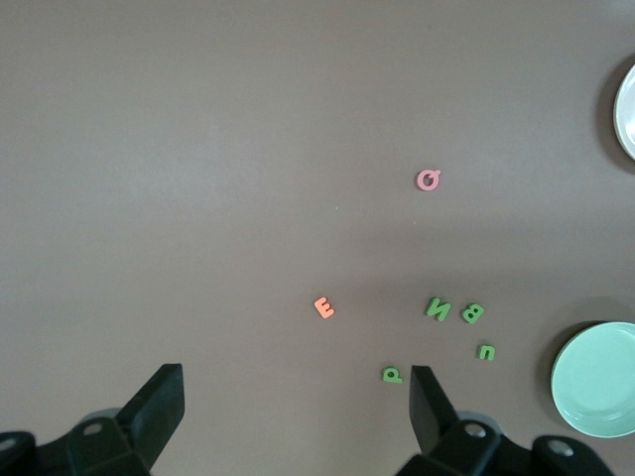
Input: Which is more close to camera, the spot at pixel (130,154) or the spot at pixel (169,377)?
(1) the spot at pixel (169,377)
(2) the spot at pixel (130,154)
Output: (1)
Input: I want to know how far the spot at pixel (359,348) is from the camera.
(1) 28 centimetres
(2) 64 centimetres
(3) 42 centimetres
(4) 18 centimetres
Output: (2)
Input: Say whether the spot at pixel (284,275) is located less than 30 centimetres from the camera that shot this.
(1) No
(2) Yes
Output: (1)
